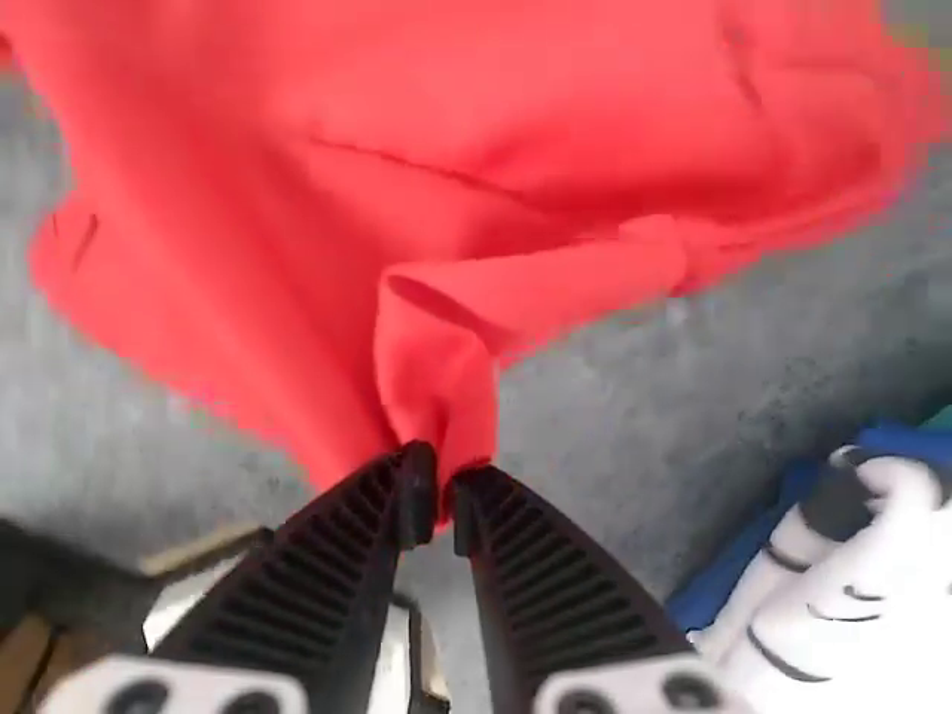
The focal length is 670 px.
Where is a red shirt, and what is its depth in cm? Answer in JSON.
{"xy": [446, 208], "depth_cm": 18.5}
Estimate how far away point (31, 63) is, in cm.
16.5
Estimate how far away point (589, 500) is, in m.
0.243
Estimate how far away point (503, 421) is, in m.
0.229
